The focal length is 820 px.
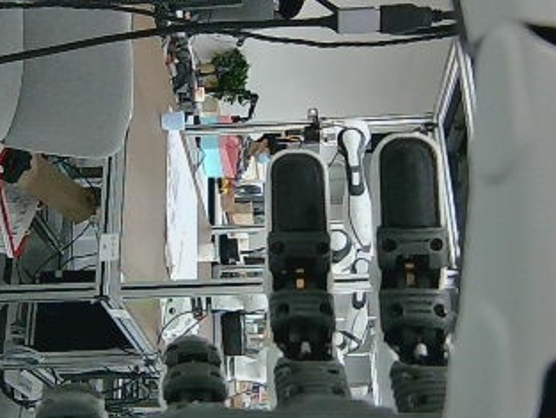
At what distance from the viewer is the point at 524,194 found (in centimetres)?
7.6

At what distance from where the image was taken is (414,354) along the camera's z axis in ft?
0.648

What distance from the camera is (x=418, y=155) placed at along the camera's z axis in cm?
21.8

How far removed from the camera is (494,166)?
79 millimetres

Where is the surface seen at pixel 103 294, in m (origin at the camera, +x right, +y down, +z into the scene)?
(-0.457, 0.224, 2.147)

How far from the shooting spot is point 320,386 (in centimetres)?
18.8

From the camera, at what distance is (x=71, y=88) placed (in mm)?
1771

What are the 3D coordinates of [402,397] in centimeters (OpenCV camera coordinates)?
(2.7, 4.1, 18.3)

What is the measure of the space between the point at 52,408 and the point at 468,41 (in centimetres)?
12.5

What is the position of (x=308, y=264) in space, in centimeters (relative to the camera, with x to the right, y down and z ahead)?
(0.8, 1.4, 21.1)

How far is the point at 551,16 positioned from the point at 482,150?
0.54 inches

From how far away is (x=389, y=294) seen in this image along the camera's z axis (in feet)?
0.671

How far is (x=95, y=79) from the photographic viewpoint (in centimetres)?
179.1

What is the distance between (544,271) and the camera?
0.073 meters
